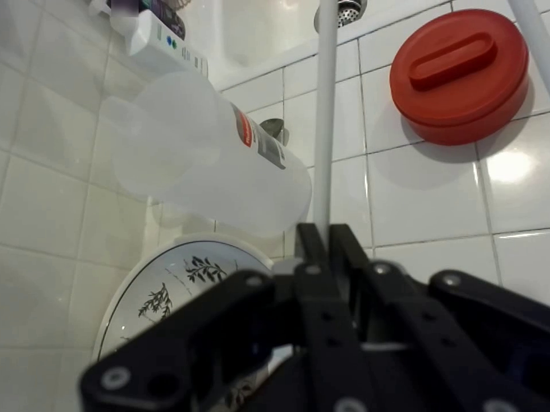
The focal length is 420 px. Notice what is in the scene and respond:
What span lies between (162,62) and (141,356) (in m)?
0.639

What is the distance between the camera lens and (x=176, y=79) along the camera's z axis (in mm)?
411

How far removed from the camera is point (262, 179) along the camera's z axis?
44.2cm

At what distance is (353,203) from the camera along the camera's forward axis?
1.652 ft

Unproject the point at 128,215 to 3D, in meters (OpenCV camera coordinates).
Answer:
(-0.232, 0.015, 0.652)

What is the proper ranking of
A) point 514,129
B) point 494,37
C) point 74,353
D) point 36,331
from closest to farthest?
point 494,37, point 514,129, point 36,331, point 74,353

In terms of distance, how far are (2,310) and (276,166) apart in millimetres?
356

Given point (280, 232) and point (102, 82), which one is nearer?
point (280, 232)

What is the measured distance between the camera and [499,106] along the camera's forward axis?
0.398m

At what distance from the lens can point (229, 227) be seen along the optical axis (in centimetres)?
58.5

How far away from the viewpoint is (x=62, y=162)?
565 millimetres

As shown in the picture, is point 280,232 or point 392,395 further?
point 280,232

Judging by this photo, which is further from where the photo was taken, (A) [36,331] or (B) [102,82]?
(B) [102,82]

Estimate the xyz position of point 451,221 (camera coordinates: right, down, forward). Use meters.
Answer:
(0.180, 0.016, 0.441)

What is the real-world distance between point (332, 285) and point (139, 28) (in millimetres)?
600

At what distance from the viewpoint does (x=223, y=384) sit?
0.110 m

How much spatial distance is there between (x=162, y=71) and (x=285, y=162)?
12.82 inches

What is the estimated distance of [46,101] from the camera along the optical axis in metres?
0.558

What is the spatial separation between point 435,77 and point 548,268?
0.662 feet

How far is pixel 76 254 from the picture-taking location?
0.563m

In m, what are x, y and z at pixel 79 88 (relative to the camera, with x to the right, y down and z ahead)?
(-0.290, -0.174, 0.609)

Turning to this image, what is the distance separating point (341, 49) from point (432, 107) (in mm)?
205

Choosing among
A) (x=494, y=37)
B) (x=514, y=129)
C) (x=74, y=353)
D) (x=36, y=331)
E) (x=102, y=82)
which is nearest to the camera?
(x=494, y=37)
